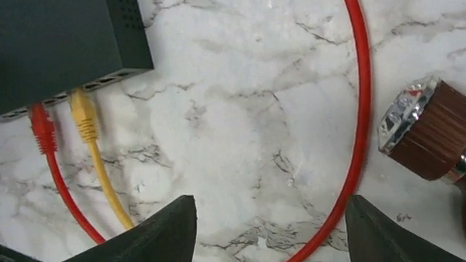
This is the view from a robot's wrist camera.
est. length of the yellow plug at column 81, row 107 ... 35 millimeters.
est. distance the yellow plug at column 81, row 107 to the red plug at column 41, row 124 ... 45 millimeters.
